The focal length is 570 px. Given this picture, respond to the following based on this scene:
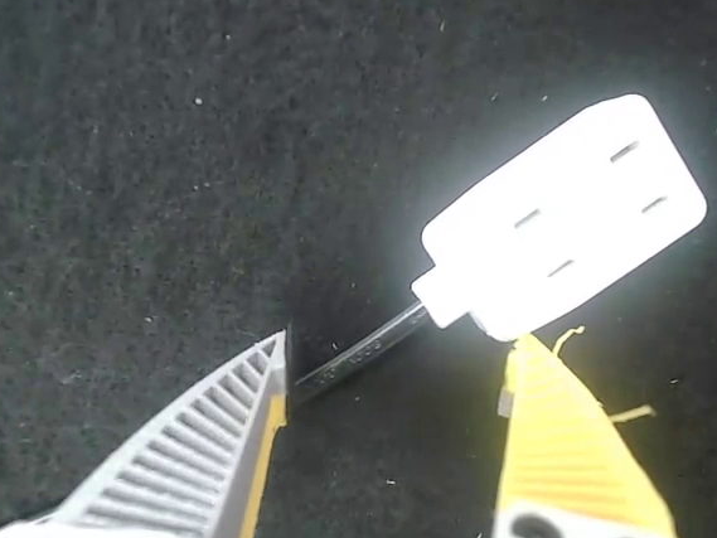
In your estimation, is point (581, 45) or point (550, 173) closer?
point (550, 173)

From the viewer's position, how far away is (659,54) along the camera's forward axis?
0.13 m

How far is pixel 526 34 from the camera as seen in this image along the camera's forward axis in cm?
12.6

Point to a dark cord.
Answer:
(366, 345)

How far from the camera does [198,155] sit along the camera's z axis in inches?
4.86

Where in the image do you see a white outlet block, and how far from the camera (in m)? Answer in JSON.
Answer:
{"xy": [561, 221], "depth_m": 0.108}

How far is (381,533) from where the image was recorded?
0.460 feet

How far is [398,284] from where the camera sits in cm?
13.1

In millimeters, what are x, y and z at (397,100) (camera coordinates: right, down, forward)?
(9, -37, 125)

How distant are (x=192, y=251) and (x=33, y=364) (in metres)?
0.04

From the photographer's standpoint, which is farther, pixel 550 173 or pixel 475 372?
pixel 475 372

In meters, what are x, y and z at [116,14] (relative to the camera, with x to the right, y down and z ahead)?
(-0.050, -0.053, 0.119)

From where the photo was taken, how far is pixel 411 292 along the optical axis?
13.1 centimetres

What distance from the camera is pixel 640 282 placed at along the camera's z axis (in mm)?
136

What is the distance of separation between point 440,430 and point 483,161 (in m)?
0.06

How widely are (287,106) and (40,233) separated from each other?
6.0 centimetres

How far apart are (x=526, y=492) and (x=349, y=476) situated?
0.06m

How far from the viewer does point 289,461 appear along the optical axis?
0.444ft
